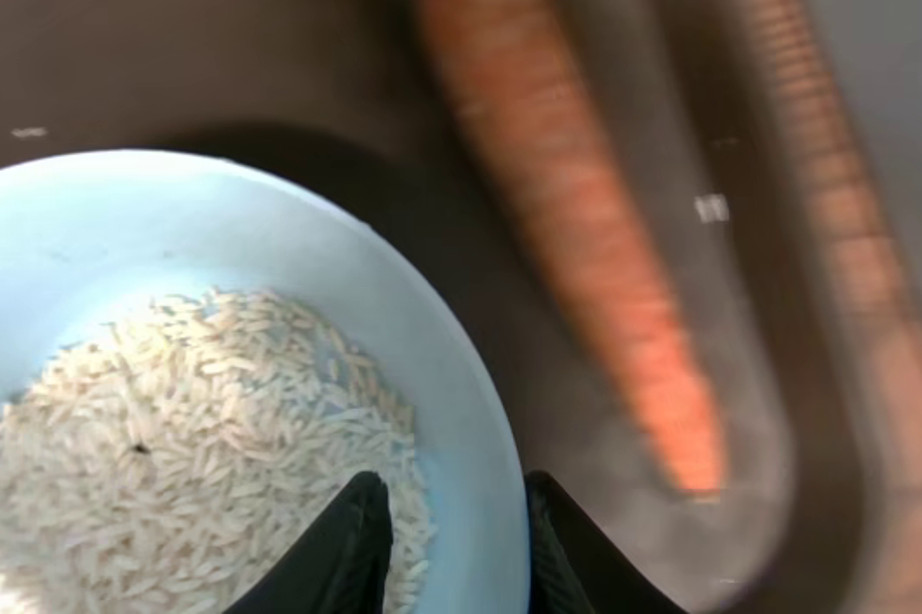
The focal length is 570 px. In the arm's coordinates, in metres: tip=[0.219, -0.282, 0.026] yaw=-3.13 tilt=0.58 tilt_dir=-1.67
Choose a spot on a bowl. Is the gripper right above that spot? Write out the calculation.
Bowl: at (46, 246)
Going straight down, the gripper lands at: (436, 488)
Error right in the image ≈ -0.065 m
Error up in the image ≈ 0.042 m
Image right, in the arm's axes = (cos(yaw), sin(yaw)) = (cos(-3.13), sin(-3.13)) = (-1.000, -0.012)
Image up, in the arm's axes = (-sin(yaw), cos(yaw)) = (0.012, -1.000)
Move = error right * image right + error up * image up = -0.065 * (-1.000, -0.012) + 0.042 * (0.012, -1.000) = (0.066, -0.041) m
Goal = tip + move = (0.219, -0.282) + (0.066, -0.041) = (0.285, -0.323) m
Distance to move = sqrt(0.066^2 + (-0.041)^2) = 0.078 m
Lined up (within 0.02 m)? 0.078 >= 0.02, so no
